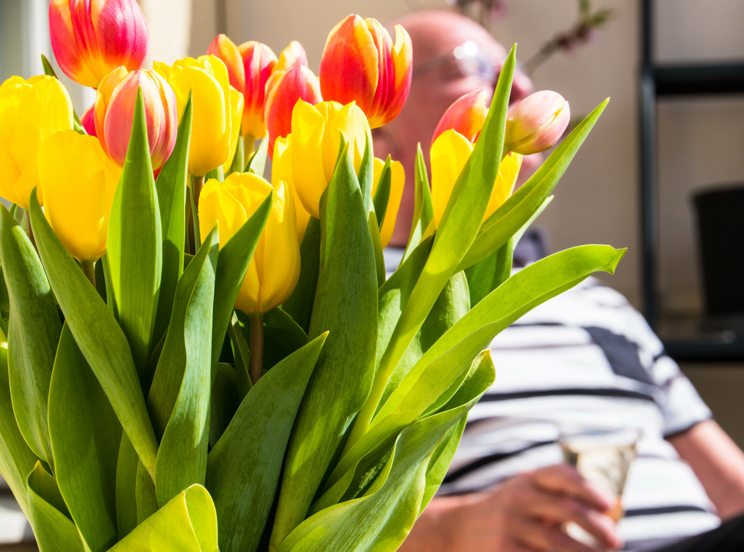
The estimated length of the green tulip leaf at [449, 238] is 17.2 centimetres.
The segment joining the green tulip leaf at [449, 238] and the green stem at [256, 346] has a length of 9.1 centimetres.
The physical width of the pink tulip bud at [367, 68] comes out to 4.2 centimetres.
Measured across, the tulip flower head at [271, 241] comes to 3.7 centimetres.
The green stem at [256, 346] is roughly 0.5 centimetres across.
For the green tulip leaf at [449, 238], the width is 3.2 centimetres.
